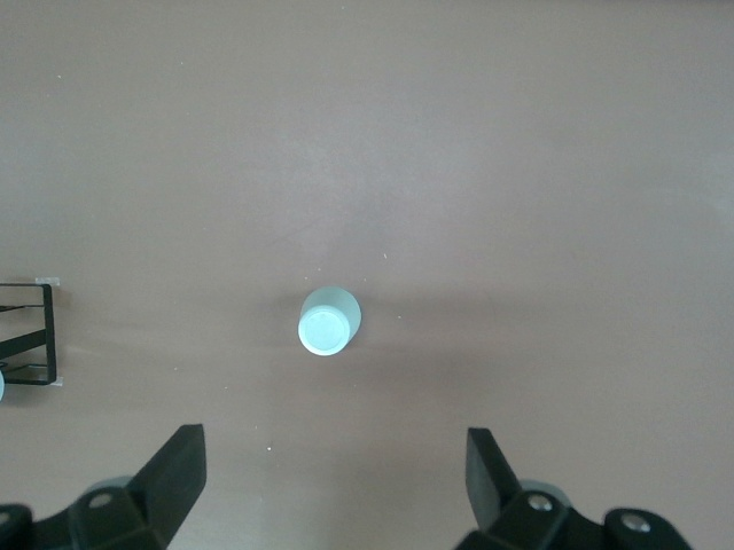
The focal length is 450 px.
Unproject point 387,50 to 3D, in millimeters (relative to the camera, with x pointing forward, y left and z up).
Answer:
(528, -21, 270)

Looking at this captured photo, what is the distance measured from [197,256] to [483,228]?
0.360m

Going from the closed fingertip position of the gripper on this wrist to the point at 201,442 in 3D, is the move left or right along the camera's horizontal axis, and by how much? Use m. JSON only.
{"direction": "left", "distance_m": 0.046}

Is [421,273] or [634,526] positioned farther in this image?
[421,273]

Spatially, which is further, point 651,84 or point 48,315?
point 48,315

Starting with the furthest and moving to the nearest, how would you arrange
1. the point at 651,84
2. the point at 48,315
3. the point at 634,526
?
the point at 48,315, the point at 651,84, the point at 634,526

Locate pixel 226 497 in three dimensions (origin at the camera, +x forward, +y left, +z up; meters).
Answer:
(0.598, 0.195, -0.301)

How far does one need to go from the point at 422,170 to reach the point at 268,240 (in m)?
0.209

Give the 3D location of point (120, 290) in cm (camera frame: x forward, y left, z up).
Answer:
(56.5, 31.9, -1.8)

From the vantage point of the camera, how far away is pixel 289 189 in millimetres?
548

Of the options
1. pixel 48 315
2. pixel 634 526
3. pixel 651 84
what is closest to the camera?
pixel 634 526

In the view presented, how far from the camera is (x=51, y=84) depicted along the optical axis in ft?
1.753

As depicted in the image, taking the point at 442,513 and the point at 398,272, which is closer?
the point at 398,272

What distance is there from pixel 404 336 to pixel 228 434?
0.880 feet

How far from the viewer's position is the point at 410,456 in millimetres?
589

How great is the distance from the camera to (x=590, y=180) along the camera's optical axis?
54.4 cm

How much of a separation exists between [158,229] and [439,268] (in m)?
0.356

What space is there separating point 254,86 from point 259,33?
61 mm

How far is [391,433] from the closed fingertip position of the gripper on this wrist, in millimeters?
449

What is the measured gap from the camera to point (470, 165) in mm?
543

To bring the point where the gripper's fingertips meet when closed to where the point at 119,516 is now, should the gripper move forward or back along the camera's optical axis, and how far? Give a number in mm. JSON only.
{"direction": "back", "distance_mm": 61}

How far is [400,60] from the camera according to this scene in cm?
52.9

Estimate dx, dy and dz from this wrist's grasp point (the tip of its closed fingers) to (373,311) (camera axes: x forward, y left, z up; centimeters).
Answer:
(40.2, -1.5, 1.6)

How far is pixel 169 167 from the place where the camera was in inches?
21.49

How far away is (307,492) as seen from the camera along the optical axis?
0.596 meters

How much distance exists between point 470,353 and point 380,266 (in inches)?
6.39

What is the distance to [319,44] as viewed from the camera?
1.730 feet
